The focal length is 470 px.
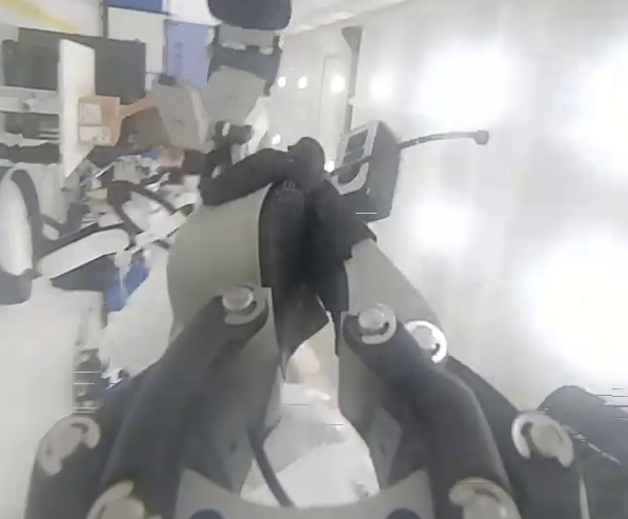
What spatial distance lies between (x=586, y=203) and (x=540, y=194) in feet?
1.392

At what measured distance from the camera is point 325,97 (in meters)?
6.806

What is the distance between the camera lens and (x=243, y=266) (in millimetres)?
103

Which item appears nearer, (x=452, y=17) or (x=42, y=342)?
(x=42, y=342)

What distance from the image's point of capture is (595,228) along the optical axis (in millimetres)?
3766

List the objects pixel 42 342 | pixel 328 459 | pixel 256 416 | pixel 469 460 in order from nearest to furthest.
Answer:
1. pixel 469 460
2. pixel 256 416
3. pixel 328 459
4. pixel 42 342

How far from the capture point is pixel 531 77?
424.5 cm

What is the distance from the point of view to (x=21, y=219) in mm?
2469

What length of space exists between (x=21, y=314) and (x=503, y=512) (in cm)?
384.3

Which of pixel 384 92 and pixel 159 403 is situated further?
pixel 384 92

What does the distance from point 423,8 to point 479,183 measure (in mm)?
2436

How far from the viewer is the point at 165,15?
18.978ft

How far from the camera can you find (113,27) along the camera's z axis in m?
5.620

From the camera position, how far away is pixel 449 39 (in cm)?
509.4

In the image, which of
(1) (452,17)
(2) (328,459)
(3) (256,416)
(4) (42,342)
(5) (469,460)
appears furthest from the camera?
(1) (452,17)

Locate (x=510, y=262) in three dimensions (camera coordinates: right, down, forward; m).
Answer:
(1.857, -0.018, 4.429)

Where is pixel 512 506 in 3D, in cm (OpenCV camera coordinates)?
(2.7, 3.2, 6.7)

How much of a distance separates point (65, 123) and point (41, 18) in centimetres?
253.2

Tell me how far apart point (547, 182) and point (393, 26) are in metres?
3.127

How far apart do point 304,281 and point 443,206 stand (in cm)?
526.4

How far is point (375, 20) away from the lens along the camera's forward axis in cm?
615.5

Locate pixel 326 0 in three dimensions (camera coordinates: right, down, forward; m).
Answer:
(0.191, -3.787, 6.330)
